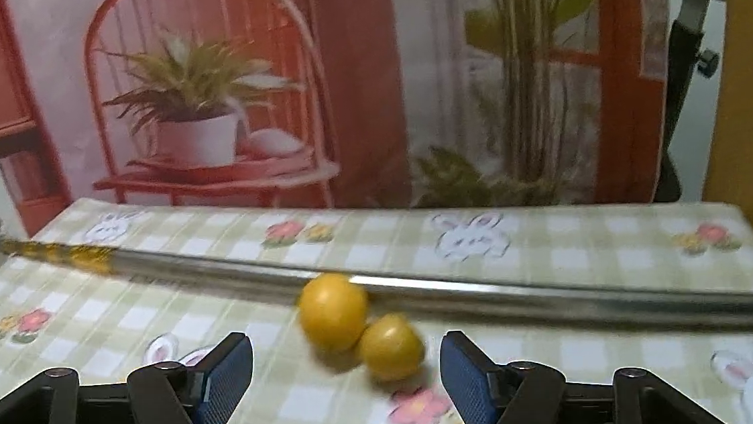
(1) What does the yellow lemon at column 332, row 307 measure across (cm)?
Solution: Roughly 5.1 centimeters.
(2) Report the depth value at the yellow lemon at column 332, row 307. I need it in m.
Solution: I'd say 0.370 meters.
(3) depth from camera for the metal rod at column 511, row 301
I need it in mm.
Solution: Roughly 374 millimeters.
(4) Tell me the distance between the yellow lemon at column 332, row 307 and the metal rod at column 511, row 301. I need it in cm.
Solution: 13.8 centimeters or so.
